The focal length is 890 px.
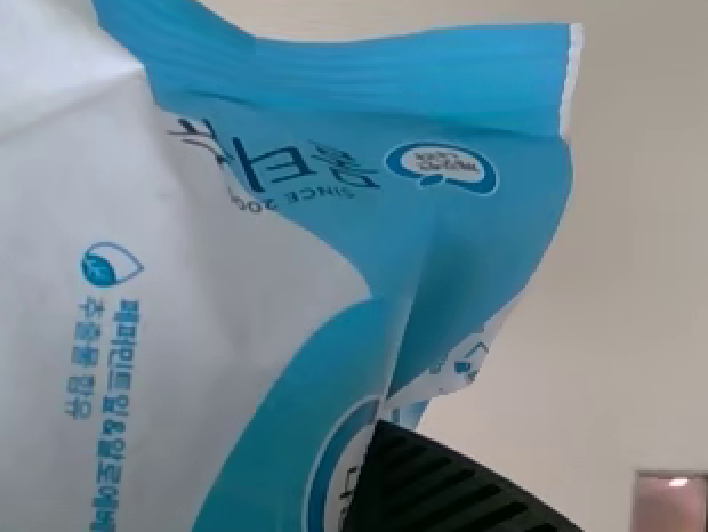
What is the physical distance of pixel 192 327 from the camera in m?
0.082

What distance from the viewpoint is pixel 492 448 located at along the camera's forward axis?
1.003 feet

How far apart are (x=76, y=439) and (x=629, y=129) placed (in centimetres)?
27.5

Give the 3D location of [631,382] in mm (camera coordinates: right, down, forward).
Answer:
(95, 41, 315)

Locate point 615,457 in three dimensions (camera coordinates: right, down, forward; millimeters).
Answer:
(90, 67, 313)

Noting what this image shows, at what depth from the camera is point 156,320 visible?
0.081 m

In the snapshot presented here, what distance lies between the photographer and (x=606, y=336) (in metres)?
0.315

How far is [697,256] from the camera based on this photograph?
0.321m

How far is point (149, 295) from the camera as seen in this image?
82mm

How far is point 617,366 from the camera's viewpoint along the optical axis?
1.033ft

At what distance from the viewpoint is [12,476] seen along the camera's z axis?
7.9 centimetres

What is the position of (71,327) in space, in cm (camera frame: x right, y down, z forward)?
(-2.6, 0.6, 8.0)

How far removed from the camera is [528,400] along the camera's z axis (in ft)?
1.014
